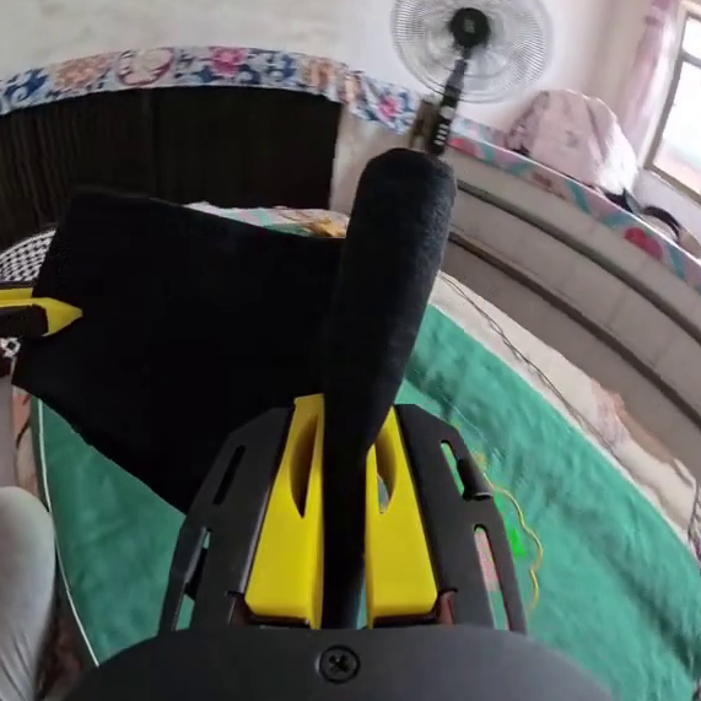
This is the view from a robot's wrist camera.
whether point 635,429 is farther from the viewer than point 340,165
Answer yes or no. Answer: No
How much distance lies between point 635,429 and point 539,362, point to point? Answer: 0.269 m
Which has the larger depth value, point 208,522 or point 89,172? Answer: Point 89,172
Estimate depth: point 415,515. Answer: 0.071 m
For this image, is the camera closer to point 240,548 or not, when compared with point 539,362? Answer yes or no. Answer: Yes
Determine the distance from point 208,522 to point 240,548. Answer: 0.011 m
